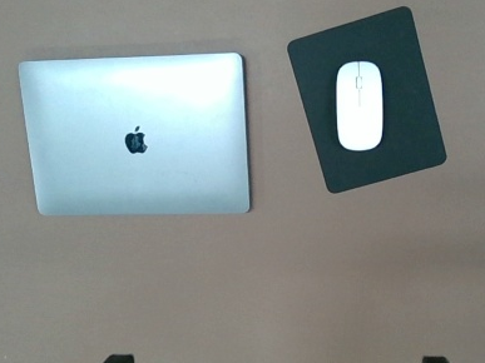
the white mouse overall length (inches) = 4.4
grip width for the white mouse (inches) = 2.3
the closed silver laptop at column 138, row 134 / the white mouse at column 357, row 105 distance (inches) = 11.6
